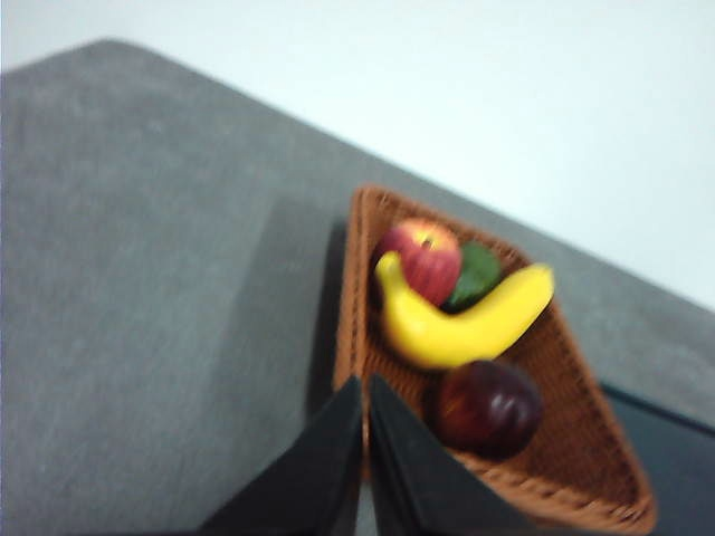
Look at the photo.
Pick whichever of the plum at (488, 407) and the banana at (469, 323) is closer to the fingertips. -> The plum
What is the vertical displacement of the wicker basket at (581, 469) from the gripper axis in the gripper frame? Answer in mm. -> Down 160 mm
side-to-side offset of the red apple at (422, 255) from fingertips
Answer in mm. -> Right 41 mm
Find the depth of the red apple at (422, 255). Answer in mm. -> 371 mm
